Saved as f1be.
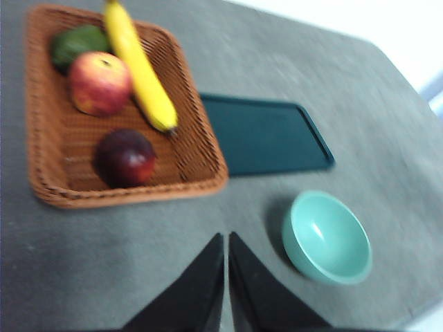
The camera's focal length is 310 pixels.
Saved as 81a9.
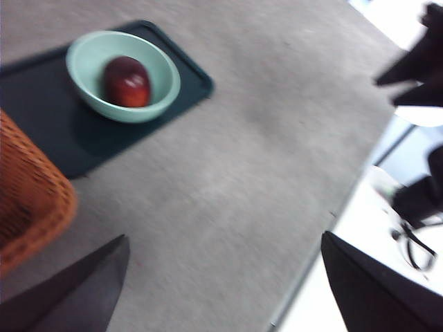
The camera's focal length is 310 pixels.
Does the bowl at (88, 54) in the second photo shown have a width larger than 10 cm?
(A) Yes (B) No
(A)
